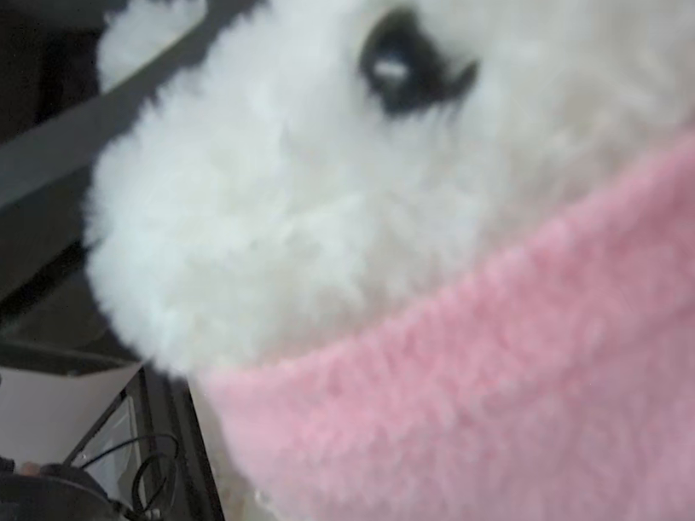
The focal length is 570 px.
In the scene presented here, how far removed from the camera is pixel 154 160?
0.073 meters

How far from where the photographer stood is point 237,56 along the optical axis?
7.0cm

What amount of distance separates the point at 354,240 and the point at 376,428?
2.0cm

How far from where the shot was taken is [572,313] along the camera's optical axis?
5.6 cm

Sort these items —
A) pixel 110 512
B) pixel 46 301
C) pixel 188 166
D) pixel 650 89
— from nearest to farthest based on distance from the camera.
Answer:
pixel 650 89, pixel 188 166, pixel 46 301, pixel 110 512

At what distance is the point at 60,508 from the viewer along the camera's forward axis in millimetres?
292

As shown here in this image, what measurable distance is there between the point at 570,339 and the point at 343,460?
0.095 feet

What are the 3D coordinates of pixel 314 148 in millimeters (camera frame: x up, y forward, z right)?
(11, 62, -4)

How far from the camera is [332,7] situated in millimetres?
62

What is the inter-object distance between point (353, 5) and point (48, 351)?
0.305 feet

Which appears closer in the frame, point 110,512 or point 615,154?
point 615,154

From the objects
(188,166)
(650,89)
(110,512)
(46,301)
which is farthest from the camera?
(110,512)

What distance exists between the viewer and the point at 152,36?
0.088m

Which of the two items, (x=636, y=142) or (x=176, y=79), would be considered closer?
(x=636, y=142)

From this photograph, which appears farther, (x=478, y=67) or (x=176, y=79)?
(x=176, y=79)

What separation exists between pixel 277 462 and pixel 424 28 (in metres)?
0.050

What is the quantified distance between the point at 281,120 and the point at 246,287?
0.018 m

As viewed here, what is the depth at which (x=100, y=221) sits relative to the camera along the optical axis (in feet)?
0.261

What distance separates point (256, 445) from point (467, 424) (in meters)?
0.027

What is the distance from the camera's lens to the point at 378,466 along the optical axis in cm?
6.7

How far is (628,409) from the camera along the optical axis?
6.1 cm

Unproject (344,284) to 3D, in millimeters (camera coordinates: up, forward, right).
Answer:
(-2, 61, 0)

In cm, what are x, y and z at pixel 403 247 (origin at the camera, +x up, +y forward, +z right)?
(0.1, 5.9, 0.6)
